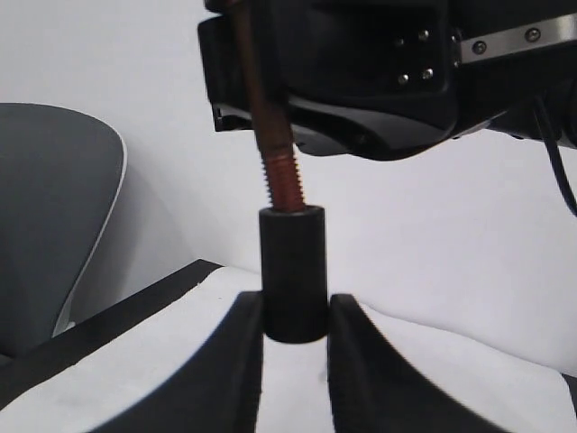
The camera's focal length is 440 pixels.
Estimate depth: the rusty bolt near (270, 135). (in cm) Reply in plain English. The rusty bolt near (270, 135) has a depth from the camera of 11.1 cm.
Checking: how far is the point at (154, 155) from my camera right now? (in cm) Reply in plain English. The depth of the point at (154, 155) is 85.1 cm.
From where this photo was taken, how far away is the black sleeve near (293, 271)? (in cm) Reply in plain English. The black sleeve near (293, 271) is at a depth of 11.4 cm.
